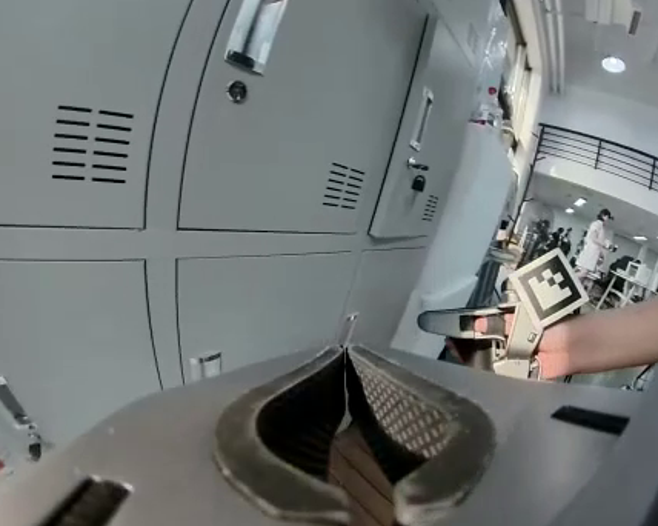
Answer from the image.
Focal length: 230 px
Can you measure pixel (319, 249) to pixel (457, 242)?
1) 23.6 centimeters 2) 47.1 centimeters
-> 2)
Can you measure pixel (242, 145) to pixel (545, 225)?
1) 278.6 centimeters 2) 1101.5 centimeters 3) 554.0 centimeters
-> 3)
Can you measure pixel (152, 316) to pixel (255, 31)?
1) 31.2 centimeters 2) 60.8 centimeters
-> 1)
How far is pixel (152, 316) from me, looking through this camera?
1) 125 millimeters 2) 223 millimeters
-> 2)
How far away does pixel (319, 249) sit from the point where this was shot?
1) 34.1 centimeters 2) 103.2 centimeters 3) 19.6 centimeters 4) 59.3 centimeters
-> 1)
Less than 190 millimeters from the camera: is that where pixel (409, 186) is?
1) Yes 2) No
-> 2)
